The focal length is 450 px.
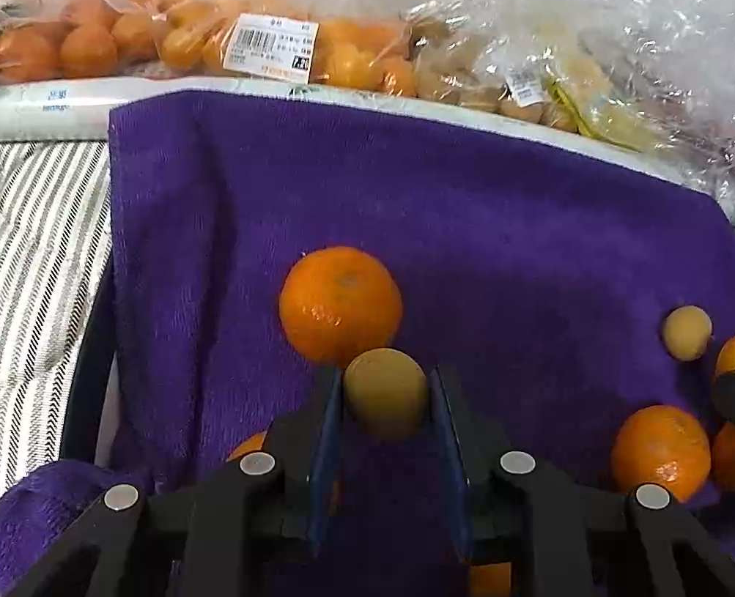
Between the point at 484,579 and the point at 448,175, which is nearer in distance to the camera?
the point at 484,579

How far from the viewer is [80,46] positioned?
202 mm

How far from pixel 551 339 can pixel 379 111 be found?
12.8 centimetres

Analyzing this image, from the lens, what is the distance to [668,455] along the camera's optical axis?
0.420ft

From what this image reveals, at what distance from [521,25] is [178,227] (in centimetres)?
23.7

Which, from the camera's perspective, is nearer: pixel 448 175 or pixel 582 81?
pixel 448 175

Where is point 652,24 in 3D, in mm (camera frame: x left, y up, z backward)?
(-211, 199, -237)

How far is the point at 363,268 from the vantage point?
0.145 m

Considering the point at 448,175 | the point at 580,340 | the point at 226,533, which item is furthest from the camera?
the point at 448,175

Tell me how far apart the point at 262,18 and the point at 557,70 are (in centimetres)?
18.2

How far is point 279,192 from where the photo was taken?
0.191 m

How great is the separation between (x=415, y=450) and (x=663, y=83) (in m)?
0.290

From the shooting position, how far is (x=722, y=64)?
0.773 feet

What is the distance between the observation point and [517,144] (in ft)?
0.679

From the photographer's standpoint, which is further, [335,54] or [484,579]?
[335,54]

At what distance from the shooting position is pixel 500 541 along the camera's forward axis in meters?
0.069

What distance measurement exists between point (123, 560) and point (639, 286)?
0.817 ft

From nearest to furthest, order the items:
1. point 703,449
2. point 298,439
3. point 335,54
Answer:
1. point 298,439
2. point 703,449
3. point 335,54

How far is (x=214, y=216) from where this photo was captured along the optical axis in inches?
6.58

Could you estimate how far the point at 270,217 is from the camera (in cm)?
18.5

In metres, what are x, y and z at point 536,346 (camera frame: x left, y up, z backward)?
(-0.071, -0.021, -0.179)

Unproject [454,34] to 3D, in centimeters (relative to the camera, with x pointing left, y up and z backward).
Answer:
(-5.5, 16.7, -24.7)

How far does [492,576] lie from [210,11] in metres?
0.315
